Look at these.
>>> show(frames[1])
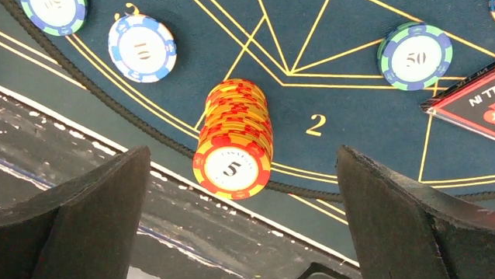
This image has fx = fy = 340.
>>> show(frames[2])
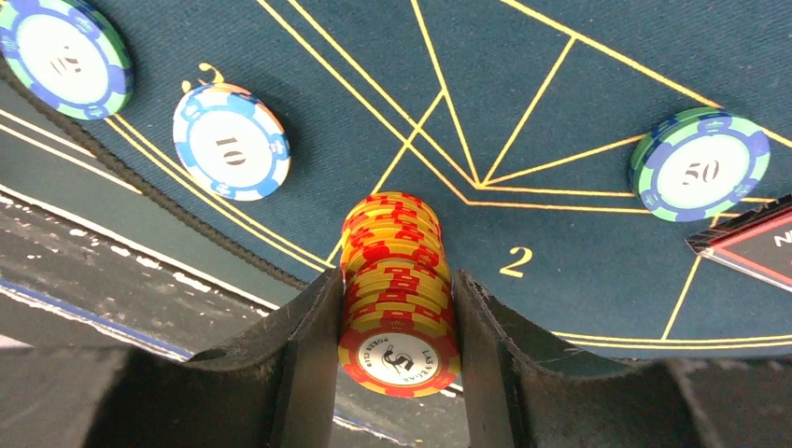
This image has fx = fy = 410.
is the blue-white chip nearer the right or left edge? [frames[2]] left
